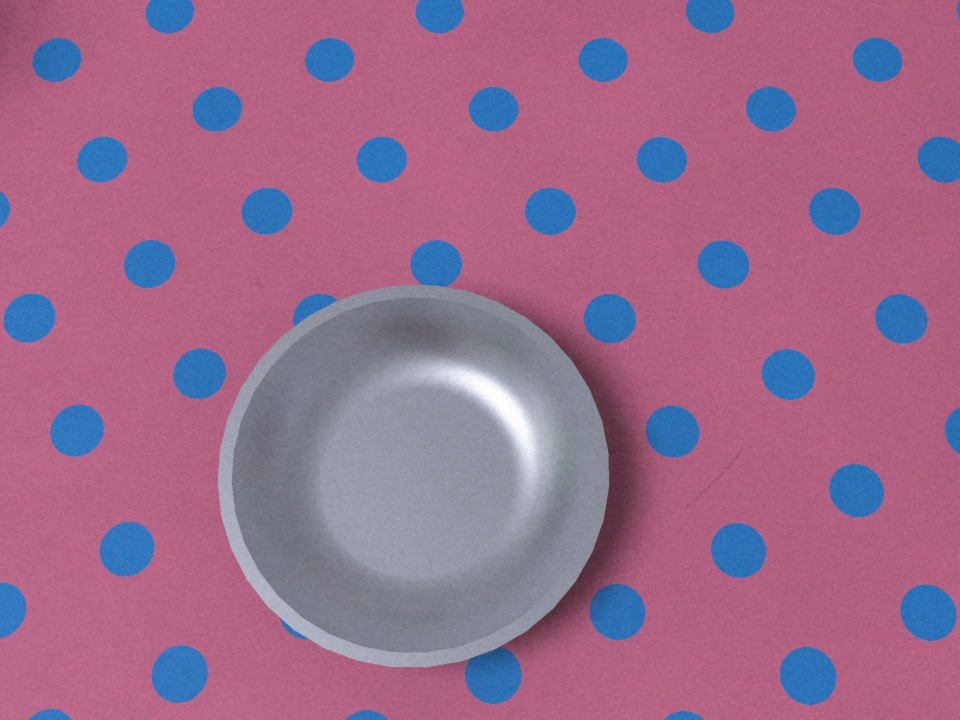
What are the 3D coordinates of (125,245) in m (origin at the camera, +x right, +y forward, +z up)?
(-0.085, 0.333, 0.027)

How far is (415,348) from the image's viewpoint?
31.7 cm

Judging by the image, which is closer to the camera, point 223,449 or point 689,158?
point 223,449

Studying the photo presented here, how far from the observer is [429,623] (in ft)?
0.975

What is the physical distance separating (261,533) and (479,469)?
0.164 ft

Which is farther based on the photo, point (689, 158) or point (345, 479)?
point (689, 158)

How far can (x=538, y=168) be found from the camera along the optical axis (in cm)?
33.8

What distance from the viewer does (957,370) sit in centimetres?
32.2

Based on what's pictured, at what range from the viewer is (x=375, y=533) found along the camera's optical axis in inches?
12.11

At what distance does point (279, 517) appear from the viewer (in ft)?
1.001

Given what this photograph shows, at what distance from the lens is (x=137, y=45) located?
1.145ft

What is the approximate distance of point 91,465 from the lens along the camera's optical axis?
0.317 metres

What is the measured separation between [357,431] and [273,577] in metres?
0.039

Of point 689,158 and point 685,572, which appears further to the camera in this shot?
point 689,158

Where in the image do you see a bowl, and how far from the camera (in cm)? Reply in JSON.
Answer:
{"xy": [413, 476], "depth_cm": 31.1}

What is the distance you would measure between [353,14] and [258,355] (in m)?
0.092

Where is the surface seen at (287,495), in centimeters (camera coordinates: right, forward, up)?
(-4.3, 30.8, -3.0)

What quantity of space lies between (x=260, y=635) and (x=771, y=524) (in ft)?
0.380
